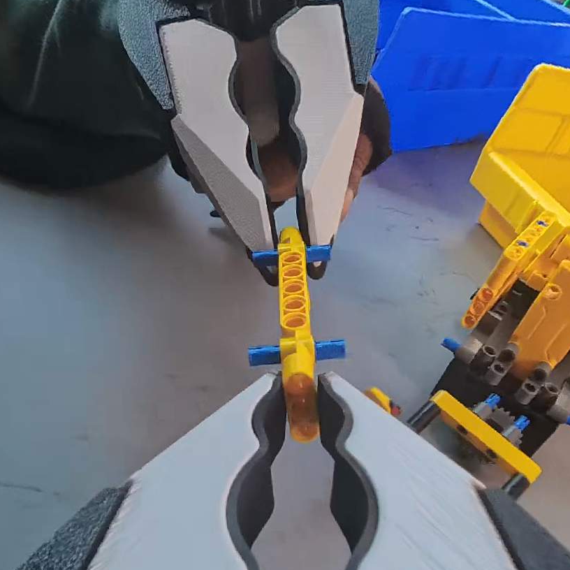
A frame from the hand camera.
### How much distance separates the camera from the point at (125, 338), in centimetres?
I'd say 25.7 centimetres.

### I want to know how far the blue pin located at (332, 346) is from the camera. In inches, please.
I'd say 5.9 inches.

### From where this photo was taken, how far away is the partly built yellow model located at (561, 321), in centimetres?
Depth: 24.1 centimetres.

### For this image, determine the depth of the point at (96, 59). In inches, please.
Roughly 12.7 inches.

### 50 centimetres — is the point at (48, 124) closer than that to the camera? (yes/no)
Yes

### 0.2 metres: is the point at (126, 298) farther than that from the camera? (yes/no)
Yes

